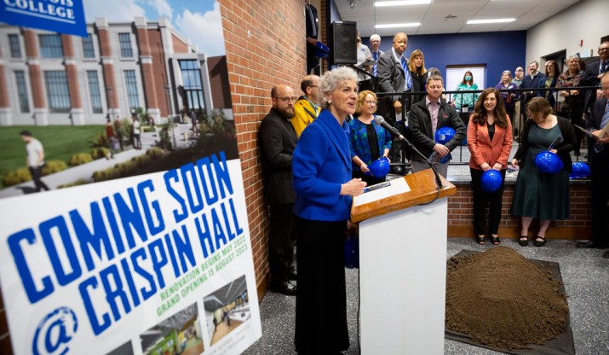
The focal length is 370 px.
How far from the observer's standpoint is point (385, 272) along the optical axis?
1.66 meters

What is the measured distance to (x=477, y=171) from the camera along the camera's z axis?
3.80 metres

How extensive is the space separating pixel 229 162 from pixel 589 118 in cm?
501

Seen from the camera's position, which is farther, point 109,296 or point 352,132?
point 352,132

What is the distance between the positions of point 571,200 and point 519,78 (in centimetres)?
609

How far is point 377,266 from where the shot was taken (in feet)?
5.43

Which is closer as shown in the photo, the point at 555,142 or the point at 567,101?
the point at 555,142

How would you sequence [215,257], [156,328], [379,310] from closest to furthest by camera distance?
[156,328], [215,257], [379,310]

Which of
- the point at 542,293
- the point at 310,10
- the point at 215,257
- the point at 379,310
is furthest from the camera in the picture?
the point at 310,10

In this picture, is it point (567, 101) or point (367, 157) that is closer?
point (367, 157)

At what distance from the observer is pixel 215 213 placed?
4.68ft

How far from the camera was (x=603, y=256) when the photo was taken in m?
3.43

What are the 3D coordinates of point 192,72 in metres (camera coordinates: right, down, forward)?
(-0.43, -0.40, 1.42)

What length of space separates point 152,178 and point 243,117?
4.91 feet

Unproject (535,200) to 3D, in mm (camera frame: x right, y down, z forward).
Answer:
(2320, 227, 3738)

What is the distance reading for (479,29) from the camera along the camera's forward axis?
11734 mm

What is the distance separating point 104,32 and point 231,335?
115cm

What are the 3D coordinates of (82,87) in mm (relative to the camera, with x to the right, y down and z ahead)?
(-600, -243, 1004)

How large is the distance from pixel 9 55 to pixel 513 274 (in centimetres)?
299

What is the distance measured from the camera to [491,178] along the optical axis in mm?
3557

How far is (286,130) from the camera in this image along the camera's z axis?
281 centimetres

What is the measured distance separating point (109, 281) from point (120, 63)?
0.63 m

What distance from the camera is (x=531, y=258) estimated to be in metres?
3.46
